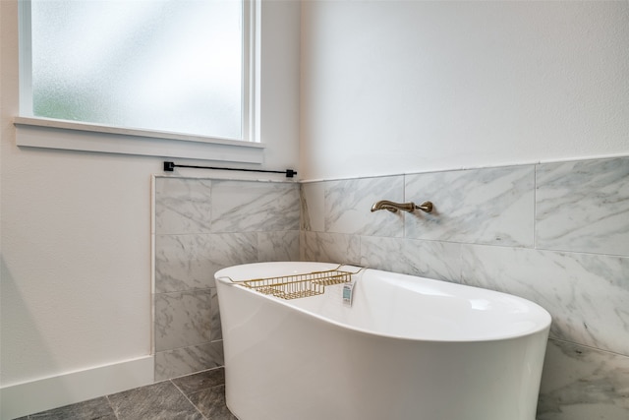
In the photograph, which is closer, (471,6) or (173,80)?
(471,6)

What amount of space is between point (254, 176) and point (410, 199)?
3.09ft

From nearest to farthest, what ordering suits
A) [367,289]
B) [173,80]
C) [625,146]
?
[625,146] < [367,289] < [173,80]

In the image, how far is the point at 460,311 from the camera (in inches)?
55.4

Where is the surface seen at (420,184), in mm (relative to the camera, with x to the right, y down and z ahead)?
(481, -116, 1786)

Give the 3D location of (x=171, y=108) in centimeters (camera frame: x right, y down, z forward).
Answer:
(-78, -55, 215)

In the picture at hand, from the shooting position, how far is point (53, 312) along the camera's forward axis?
68.0 inches

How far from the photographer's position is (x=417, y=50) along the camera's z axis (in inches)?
71.5

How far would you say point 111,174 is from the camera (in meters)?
1.86

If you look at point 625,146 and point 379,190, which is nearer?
point 625,146

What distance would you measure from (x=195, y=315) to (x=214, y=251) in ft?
1.14

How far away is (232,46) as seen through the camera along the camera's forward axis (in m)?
2.38

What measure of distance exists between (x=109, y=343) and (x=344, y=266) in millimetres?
1192

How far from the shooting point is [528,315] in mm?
1146

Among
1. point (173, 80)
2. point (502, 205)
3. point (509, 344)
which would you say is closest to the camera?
point (509, 344)

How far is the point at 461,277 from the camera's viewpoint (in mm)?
1614

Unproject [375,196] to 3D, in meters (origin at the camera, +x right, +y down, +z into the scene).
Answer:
(0.31, -0.07, 2.01)

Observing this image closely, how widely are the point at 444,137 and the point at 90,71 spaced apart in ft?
5.59

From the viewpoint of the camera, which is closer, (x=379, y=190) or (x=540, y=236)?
(x=540, y=236)

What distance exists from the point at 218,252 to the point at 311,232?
582 millimetres

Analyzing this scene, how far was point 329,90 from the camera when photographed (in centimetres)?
234

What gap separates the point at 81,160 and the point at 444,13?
1.74 m

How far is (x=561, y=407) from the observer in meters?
1.30
